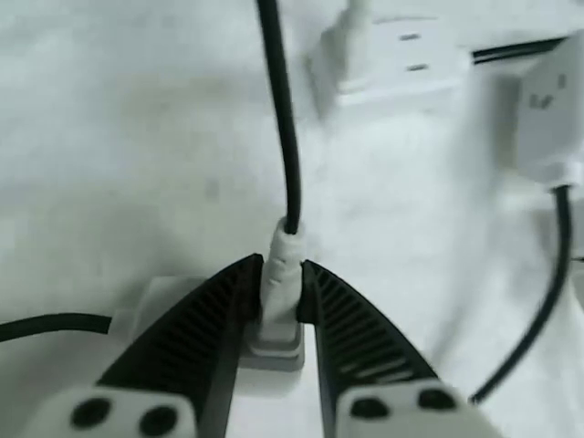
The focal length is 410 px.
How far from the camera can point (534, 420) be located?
0.472 ft

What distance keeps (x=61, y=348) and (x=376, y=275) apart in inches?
4.31

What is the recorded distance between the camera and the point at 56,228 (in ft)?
0.481

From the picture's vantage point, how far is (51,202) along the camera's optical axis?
0.487ft

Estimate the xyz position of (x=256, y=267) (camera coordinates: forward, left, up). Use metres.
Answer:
(0.135, 0.010, -0.018)

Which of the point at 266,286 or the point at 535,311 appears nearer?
the point at 266,286

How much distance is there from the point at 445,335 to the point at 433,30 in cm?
11.8

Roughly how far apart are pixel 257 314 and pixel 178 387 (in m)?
0.049

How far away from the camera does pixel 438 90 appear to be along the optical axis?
0.529 ft

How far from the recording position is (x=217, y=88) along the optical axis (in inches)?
6.24

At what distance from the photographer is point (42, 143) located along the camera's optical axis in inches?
5.97

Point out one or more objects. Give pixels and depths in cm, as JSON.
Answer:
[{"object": "white outlet socket", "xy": [401, 54], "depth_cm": 16.2}, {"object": "white two-prong plug", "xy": [275, 334], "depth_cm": 12.4}]

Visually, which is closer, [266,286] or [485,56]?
[266,286]

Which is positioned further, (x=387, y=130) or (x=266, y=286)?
(x=387, y=130)

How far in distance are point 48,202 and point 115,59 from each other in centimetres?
5.9

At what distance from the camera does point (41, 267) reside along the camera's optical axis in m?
0.143

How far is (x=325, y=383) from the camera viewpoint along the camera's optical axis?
0.090m

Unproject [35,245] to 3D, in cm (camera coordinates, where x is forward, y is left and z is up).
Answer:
(14.5, 8.8, -1.1)
